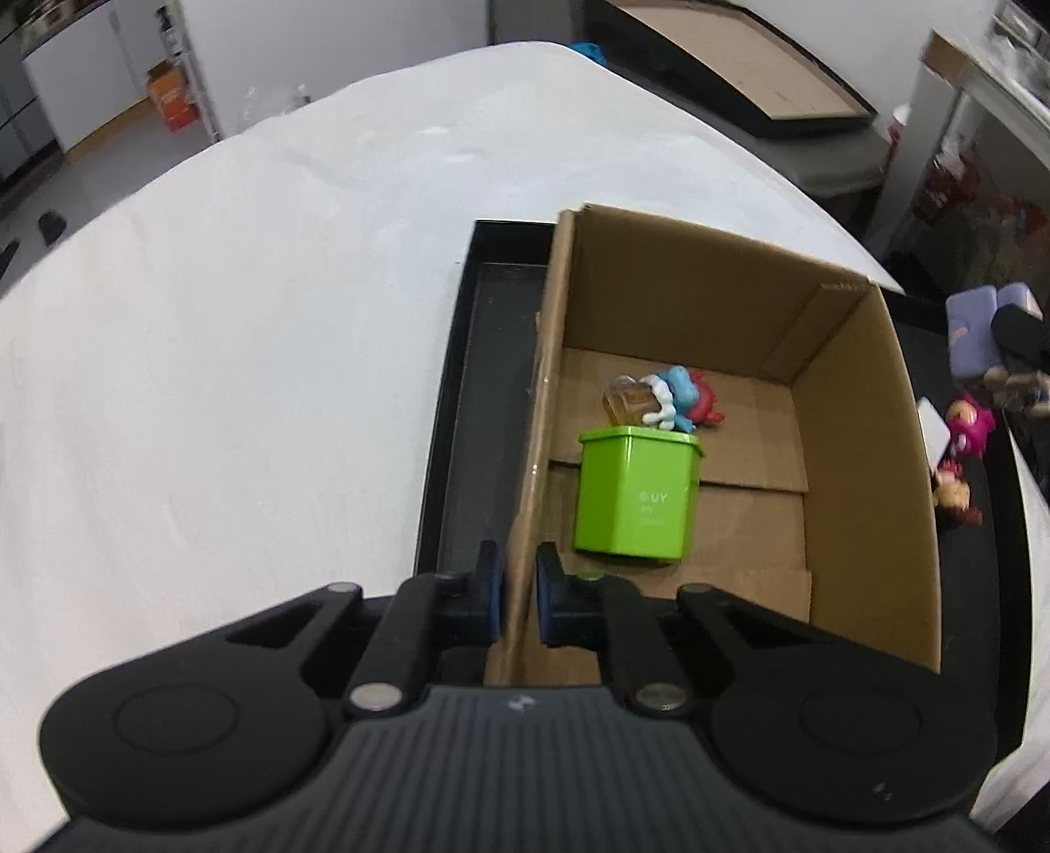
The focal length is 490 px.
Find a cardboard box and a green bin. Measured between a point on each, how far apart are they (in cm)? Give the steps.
Cardboard box: at (847, 420), depth ≈ 18.1 cm
Green bin: at (635, 496), depth ≈ 16.9 cm
Difference in the image plane ≈ 10.9 cm
Depth difference = 18.1 − 16.9 = 1.2 cm
Distance = √(difference in the image plane² + depth difference²) = √(10.9² + 1.2²) = 11.0 cm
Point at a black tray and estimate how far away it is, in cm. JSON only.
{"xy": [460, 407], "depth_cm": 24.1}
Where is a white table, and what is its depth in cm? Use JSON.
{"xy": [230, 329], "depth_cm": 26.8}
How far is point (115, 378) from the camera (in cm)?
25.1
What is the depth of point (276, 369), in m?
0.255
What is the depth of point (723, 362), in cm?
22.9
